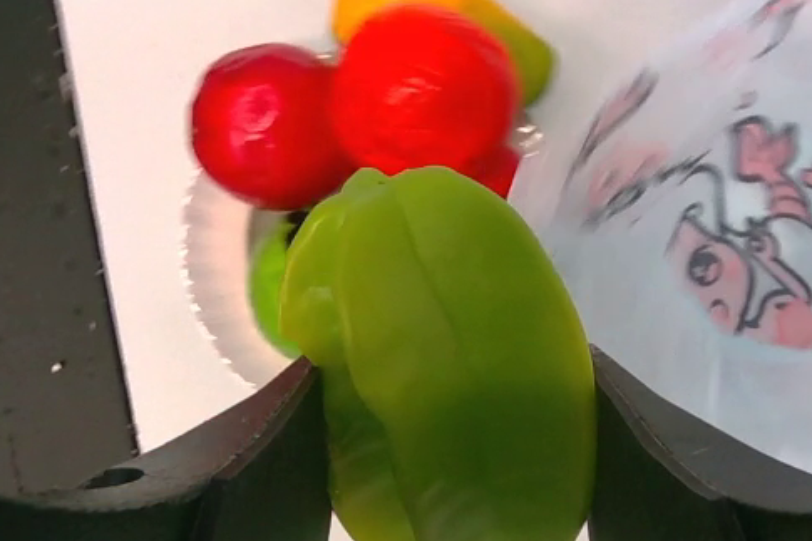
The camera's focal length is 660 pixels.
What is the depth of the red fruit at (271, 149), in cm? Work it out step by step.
Real size ≈ 7.0 cm
Edge pixels: (249, 49), (285, 209)
Apparent size = √((285 - 249)² + (209 - 49)²) = 164 px
Distance = focal length · real size / apparent size = 660 · 7.0 / 164 = 28.2 cm
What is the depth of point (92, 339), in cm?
35.7
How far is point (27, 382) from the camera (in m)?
0.350
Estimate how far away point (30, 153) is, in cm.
35.2
